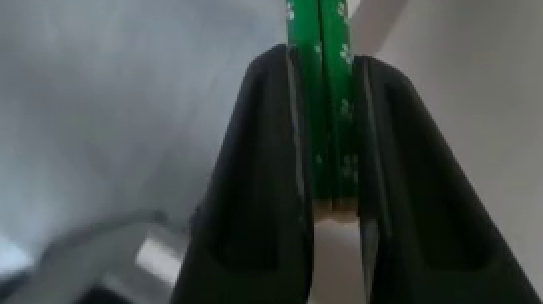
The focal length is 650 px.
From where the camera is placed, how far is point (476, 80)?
61.1cm

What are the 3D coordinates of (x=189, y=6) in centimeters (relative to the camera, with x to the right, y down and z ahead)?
(-13.9, -24.8, 109.5)

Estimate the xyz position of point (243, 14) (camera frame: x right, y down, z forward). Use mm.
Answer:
(-46, -228, 1066)

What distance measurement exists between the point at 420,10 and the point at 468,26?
0.156ft

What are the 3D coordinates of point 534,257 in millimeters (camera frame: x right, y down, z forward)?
(231, 92, 582)

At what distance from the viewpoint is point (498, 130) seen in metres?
0.606

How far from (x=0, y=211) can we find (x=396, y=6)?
0.834 meters

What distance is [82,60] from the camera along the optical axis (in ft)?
3.740

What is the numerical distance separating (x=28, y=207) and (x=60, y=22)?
331 mm

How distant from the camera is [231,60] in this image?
1060mm

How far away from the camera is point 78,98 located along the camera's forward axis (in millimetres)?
1131

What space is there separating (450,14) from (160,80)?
0.594 m

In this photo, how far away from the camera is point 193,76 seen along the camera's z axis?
1073 mm

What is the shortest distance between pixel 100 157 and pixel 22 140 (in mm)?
161

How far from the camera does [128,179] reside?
1.080 m

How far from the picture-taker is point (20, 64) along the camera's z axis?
3.861ft

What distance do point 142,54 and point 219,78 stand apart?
15.1cm

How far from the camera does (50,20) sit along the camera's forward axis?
117.1cm
